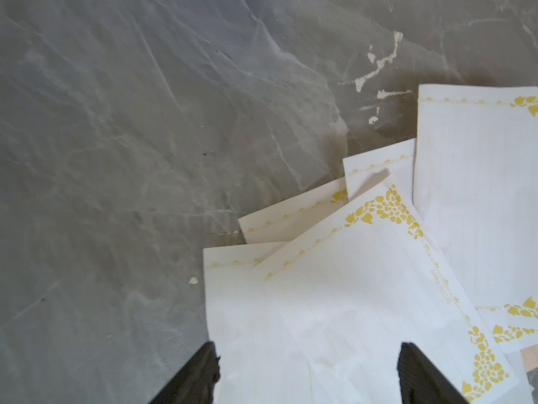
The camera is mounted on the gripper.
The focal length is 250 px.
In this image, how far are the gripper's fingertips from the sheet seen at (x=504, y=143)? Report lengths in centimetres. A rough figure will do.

It's 17 centimeters.

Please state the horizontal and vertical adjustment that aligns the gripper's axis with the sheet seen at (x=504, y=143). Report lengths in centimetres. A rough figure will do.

It's 13 centimeters to the right and 5 centimeters up in the gripper's frame.

